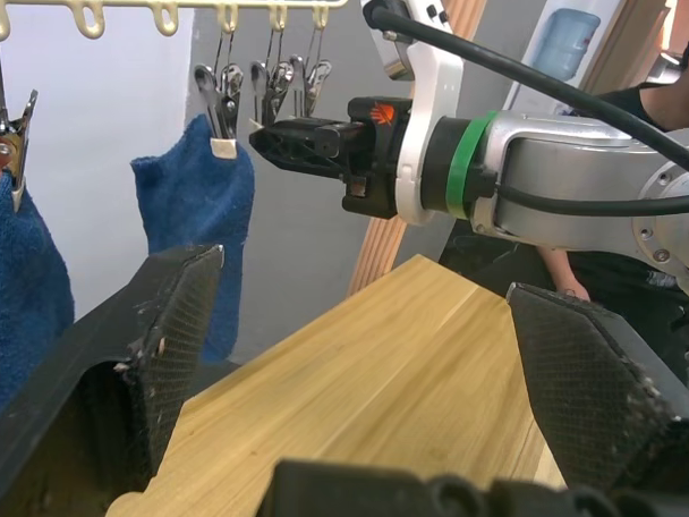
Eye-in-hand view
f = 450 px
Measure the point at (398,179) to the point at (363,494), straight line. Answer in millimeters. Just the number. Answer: 190
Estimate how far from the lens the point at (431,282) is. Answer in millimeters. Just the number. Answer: 588
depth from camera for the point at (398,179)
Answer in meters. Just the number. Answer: 0.224
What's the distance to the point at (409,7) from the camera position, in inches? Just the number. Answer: 8.2
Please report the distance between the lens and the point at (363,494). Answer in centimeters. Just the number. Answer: 4.7
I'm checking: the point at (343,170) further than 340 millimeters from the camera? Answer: nope
